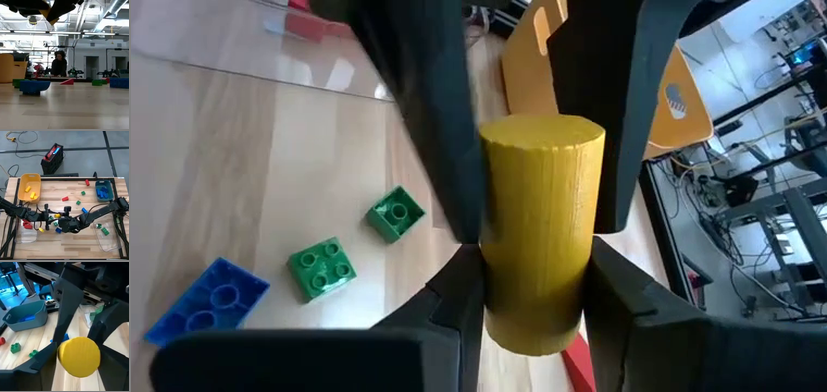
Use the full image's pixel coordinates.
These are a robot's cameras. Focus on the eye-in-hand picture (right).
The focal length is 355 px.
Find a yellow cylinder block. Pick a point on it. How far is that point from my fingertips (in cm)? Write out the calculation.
Where the fingertips would meet: at (517, 259), depth ≈ 10.9 cm
Yellow cylinder block: at (542, 206), depth ≈ 7.6 cm
Ahead = object depth − fingertip depth = 7.6 − 10.9 = -3.3 cm
Right of the fingertips ≈ 0.2 cm
Down from the fingertips ≈ -1.7 cm
Total distance = √(ahead² + right² + down²) = √((-3.3)² + 0.2² + (-1.7)²) = 3.7 cm
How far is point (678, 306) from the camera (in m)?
0.065
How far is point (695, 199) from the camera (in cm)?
280.6
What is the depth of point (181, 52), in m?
0.253
